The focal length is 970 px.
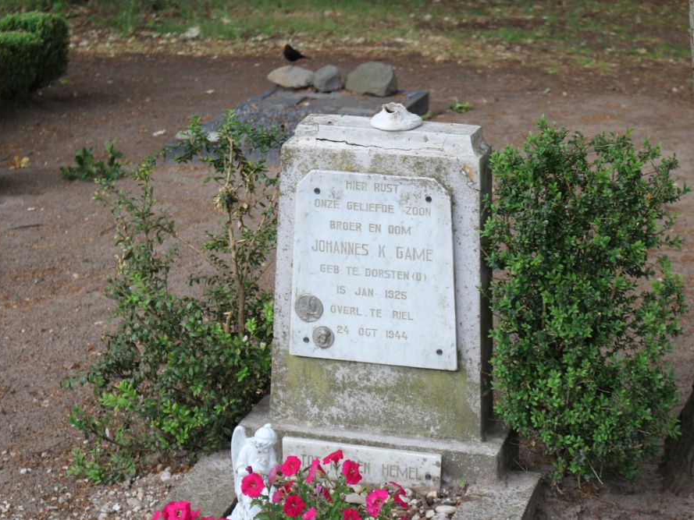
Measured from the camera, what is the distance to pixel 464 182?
3.35 m

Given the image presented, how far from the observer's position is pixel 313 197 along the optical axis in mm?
3498

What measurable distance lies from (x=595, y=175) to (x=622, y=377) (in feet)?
2.30

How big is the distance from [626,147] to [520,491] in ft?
4.23

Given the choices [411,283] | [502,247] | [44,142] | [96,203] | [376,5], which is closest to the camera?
[411,283]

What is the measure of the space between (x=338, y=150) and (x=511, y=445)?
4.41ft

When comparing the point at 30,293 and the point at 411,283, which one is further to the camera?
the point at 30,293

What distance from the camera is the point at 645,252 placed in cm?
329

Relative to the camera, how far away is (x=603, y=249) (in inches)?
129

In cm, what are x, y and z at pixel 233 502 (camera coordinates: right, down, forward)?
(-41, 88, 350)

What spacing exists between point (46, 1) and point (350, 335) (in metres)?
14.0

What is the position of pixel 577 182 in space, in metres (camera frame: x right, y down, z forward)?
(0.80, -0.27, 3.35)

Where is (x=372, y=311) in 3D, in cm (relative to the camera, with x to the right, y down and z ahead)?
(9, 19, 355)

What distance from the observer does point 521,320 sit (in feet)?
11.2

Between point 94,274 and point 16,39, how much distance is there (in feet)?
16.9

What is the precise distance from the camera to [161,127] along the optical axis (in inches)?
403

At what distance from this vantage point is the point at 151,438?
3.92m

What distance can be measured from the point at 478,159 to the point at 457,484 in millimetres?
1203

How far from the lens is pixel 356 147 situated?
3.45 meters

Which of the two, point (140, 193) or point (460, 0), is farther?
point (460, 0)

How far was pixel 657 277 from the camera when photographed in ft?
20.2

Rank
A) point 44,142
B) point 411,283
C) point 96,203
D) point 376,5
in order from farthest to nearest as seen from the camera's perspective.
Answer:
point 376,5
point 44,142
point 96,203
point 411,283

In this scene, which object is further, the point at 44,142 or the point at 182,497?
the point at 44,142
